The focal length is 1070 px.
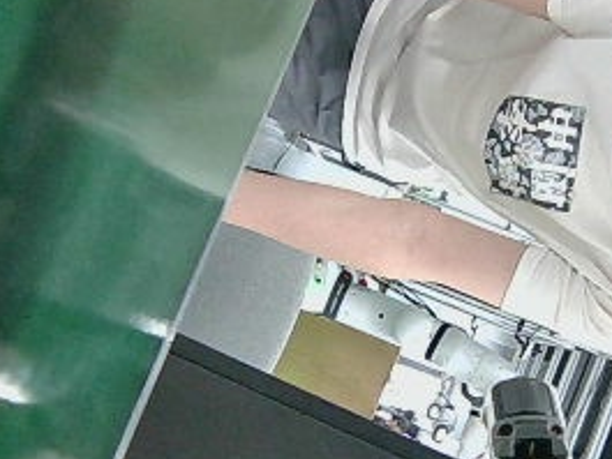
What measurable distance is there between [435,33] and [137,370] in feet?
3.874

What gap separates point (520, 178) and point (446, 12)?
24.4 centimetres

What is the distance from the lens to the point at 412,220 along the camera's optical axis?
1.136 metres

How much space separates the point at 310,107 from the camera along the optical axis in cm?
143.2

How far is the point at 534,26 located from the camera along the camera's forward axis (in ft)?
4.090

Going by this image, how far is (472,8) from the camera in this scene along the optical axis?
1303mm

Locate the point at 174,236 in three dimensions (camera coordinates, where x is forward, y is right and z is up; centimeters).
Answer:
(17.4, -2.0, -0.1)

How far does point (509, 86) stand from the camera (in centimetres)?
124.2

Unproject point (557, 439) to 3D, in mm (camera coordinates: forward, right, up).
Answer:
(228, 55, -46)

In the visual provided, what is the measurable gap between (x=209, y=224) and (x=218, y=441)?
30.0 centimetres

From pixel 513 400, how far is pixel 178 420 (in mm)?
266

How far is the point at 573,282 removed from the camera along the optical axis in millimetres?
1155

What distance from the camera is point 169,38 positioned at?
132 millimetres

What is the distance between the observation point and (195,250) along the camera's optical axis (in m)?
0.195

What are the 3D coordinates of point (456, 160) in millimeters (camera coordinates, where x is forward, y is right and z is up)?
(1296, 182, 85)

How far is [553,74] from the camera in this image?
1.197m

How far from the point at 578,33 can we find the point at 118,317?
43.37 inches
